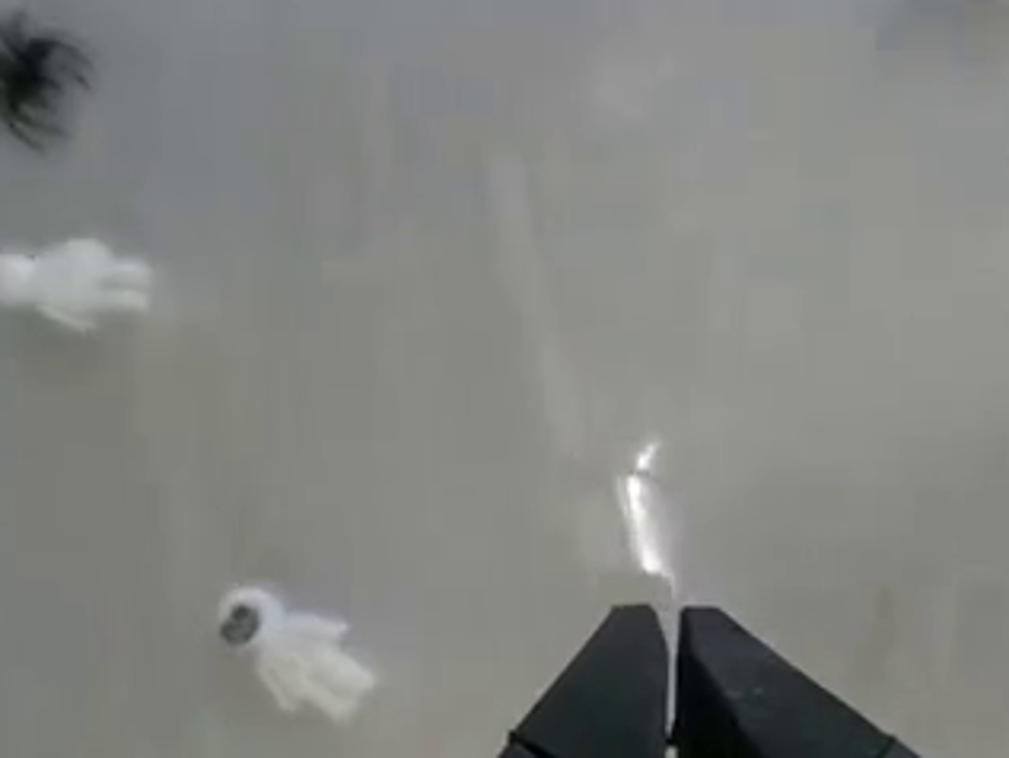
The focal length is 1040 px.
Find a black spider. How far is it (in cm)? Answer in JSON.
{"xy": [33, 62], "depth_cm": 23.0}
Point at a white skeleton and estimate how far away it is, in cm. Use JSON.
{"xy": [68, 278], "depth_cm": 21.9}
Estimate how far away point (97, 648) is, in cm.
22.0
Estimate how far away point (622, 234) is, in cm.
20.0
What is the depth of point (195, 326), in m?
0.218
